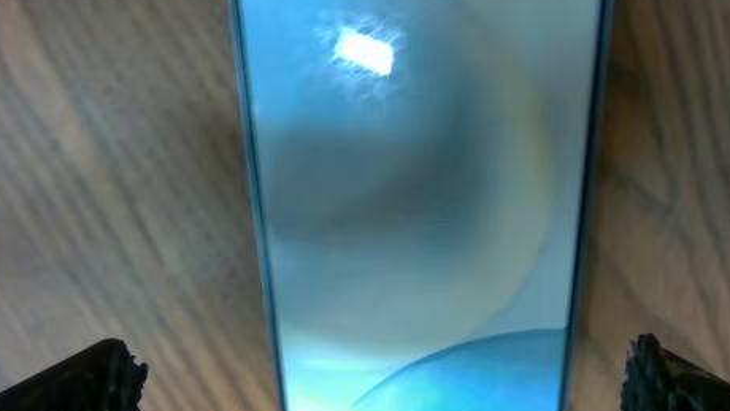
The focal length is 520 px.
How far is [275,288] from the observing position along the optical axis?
12.9cm

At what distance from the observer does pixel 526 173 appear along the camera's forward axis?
0.11m

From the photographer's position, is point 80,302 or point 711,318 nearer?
point 711,318

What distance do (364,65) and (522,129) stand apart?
36 mm

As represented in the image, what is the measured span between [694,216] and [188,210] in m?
0.12

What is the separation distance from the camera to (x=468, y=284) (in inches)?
4.76

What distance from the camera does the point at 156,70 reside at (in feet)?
0.40

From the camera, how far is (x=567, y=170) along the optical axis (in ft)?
0.36

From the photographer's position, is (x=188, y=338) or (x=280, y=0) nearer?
(x=280, y=0)

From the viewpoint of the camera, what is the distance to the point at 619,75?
0.11 metres

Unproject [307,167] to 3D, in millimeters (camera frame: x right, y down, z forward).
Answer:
(-13, -9, 116)

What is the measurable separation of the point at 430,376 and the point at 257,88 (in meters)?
0.08

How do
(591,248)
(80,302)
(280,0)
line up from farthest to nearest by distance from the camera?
(80,302) → (591,248) → (280,0)

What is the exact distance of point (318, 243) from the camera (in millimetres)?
123

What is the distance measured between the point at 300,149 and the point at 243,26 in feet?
0.09

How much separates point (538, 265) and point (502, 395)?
0.04 m

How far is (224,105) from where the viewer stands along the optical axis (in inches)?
4.85

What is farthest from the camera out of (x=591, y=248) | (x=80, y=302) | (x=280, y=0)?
(x=80, y=302)

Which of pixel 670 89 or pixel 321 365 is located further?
pixel 321 365

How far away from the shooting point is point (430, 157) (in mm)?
111

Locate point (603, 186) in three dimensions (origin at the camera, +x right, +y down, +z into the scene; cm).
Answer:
(5.6, -0.4, 11.8)

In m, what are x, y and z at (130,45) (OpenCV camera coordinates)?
(-0.054, -0.037, 0.121)

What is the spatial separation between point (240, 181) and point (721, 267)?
12.0 cm
